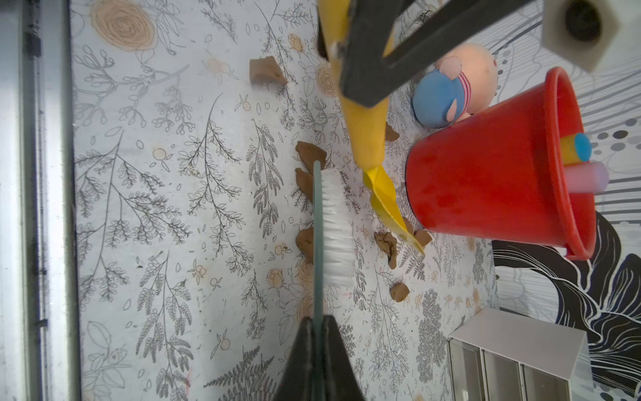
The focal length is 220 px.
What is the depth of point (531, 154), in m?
0.225
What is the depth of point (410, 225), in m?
0.360
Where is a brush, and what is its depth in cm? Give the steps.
Pixel: (332, 219)
Edges: (313, 260), (353, 260)
Apparent span = 353 - 313 = 40 px
Actual span ≈ 1.9 cm
Depth = focal length × actual span / apparent span = 220 × 1.9 / 40 = 10.4 cm
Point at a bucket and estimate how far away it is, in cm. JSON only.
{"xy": [486, 178], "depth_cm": 26.4}
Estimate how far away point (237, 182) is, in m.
0.216
